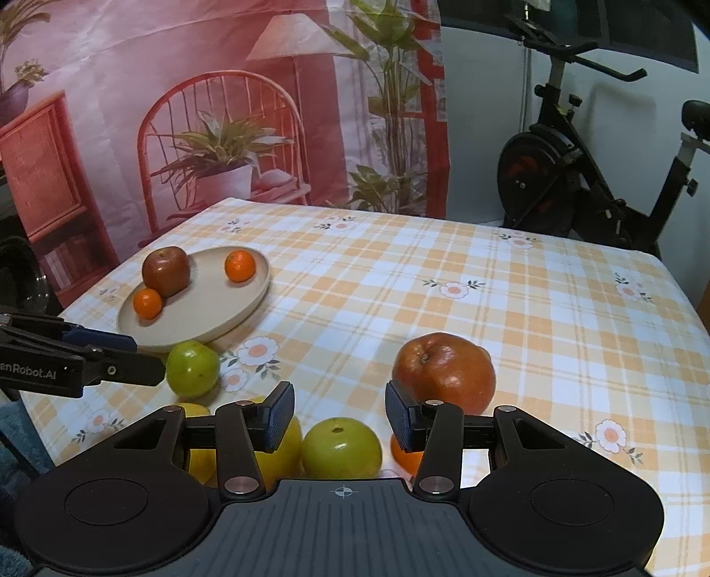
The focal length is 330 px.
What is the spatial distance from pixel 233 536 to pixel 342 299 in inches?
12.28

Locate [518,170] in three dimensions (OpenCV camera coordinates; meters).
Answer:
(0.763, -0.596, 1.171)

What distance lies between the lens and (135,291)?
1.227 feet

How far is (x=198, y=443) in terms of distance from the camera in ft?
0.28

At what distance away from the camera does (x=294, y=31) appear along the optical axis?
1.919ft

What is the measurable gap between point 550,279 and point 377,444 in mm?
299

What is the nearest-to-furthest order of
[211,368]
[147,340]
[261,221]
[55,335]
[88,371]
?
[88,371] < [55,335] < [211,368] < [147,340] < [261,221]

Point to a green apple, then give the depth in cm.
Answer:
(341,448), 17.1 cm

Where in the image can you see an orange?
(406, 457)

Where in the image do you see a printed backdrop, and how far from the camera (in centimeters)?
(221, 111), 62.9 centimeters

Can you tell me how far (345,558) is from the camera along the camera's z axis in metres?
0.04

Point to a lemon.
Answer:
(284, 457)

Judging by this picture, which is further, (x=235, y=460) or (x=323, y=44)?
(x=323, y=44)

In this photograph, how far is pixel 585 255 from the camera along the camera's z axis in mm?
369

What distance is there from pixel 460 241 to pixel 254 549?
1.461 ft

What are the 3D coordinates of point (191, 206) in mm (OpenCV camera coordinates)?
(-359, -252, 721)

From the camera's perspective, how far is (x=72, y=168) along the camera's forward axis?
50.8 centimetres

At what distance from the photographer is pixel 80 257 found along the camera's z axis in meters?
0.61

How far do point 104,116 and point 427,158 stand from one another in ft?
3.01

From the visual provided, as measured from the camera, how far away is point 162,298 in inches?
15.14

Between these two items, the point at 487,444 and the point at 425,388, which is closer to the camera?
the point at 487,444
